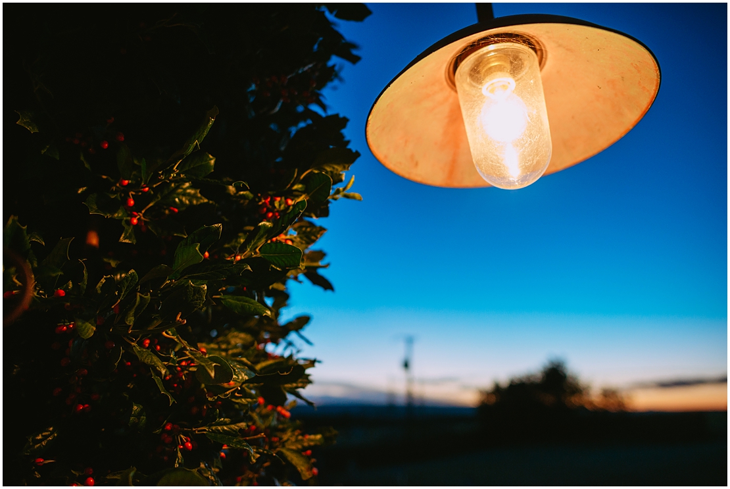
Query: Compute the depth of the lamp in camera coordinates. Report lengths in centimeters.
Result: 56.4 centimeters
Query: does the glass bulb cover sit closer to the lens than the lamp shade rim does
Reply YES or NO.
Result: NO
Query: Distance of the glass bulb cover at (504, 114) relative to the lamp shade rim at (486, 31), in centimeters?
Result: 11.6 centimeters
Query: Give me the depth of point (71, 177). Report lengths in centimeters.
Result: 53.6 centimeters
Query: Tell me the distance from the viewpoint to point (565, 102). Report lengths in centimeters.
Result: 63.7 centimeters
